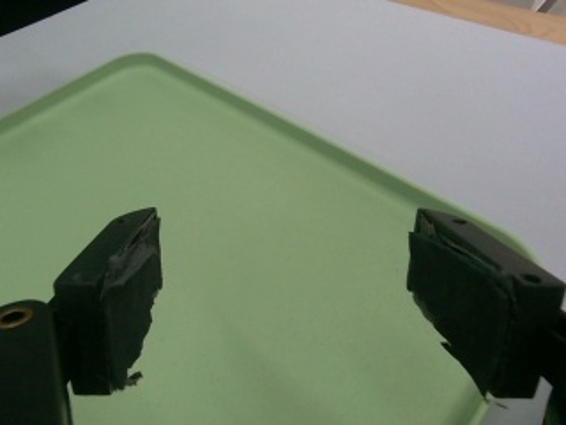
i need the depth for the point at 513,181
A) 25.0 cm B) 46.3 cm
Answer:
A
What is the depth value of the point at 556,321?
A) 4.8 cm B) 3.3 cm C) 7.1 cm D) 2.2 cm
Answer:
C
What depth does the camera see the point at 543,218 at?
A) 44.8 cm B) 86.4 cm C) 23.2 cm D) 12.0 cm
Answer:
C
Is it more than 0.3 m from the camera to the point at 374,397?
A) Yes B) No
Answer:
B
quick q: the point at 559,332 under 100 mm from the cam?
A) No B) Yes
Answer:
B
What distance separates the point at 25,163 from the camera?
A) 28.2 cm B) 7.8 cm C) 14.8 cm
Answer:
A
